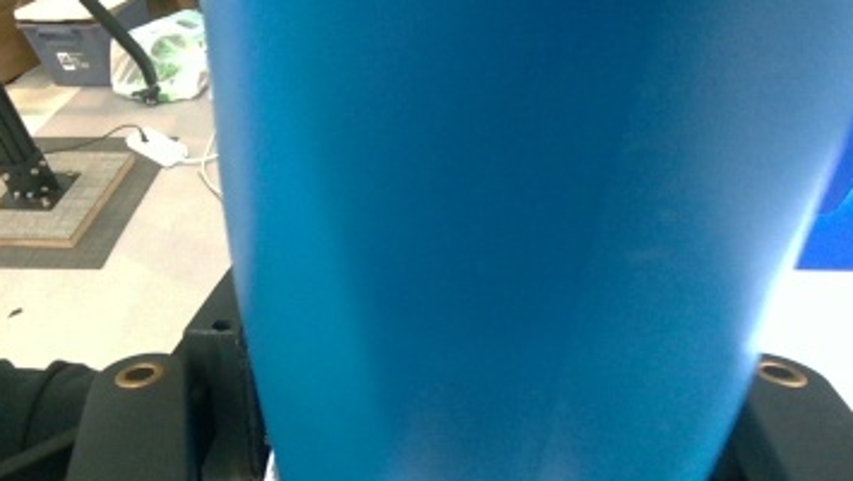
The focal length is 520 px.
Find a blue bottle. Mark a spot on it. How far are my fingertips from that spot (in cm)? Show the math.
Where the fingertips would meet: pixel (420, 277), depth ≈ 11.2 cm
Blue bottle: pixel (529, 135), depth ≈ 3.9 cm
Ahead = object depth - fingertip depth = 3.9 - 11.2 = -7.3 cm
Right of the fingertips ≈ 0.2 cm
Down from the fingertips ≈ -1.5 cm
Total distance = √(ahead² + right² + down²) = √((-7.3)² + 0.2² + (-1.5)²) = 7.5 cm
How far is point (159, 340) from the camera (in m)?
1.129
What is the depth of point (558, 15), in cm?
3.5
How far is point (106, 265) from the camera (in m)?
1.319
